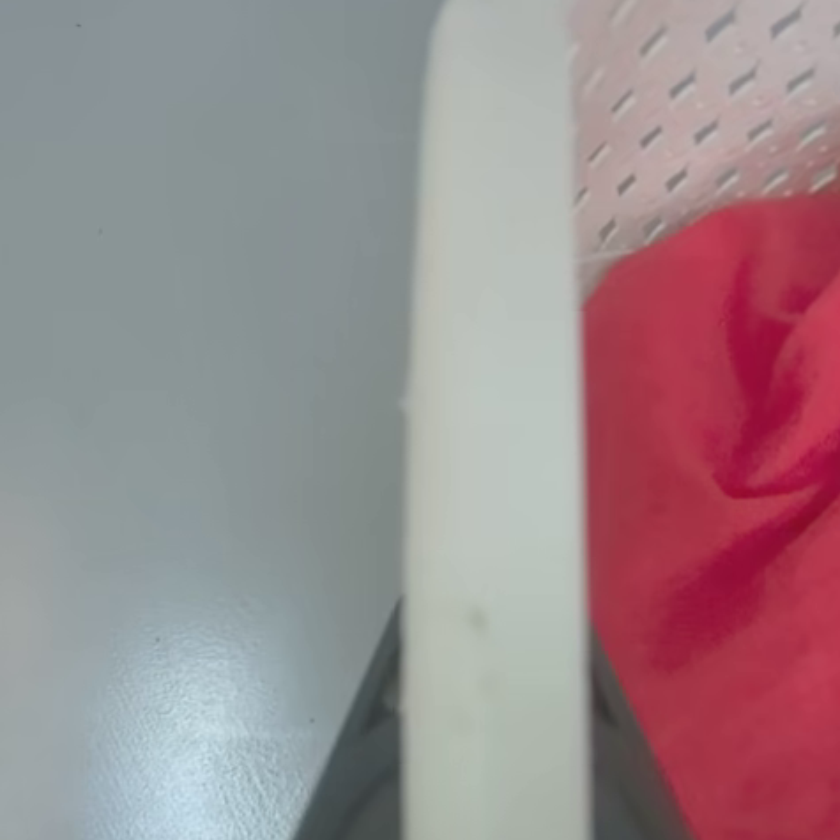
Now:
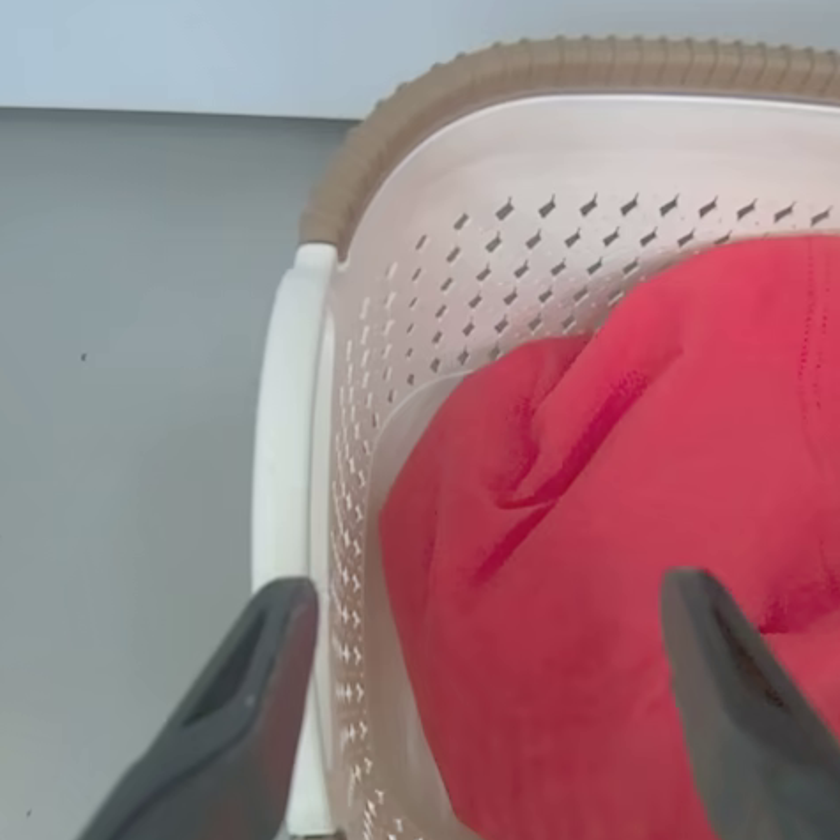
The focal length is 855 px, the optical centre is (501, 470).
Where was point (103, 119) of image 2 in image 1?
out of view
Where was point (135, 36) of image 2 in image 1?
out of view
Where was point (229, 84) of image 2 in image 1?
out of view
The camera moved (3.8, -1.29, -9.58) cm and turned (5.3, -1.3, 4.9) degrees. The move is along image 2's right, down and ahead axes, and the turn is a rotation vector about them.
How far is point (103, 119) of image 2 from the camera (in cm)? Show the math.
Same point in image 1: out of view, so can't triangulate
Depth by eye: about 33.2 cm
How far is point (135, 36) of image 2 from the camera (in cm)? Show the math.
Same point in image 1: out of view, so can't triangulate
Depth by eye: about 25.1 cm
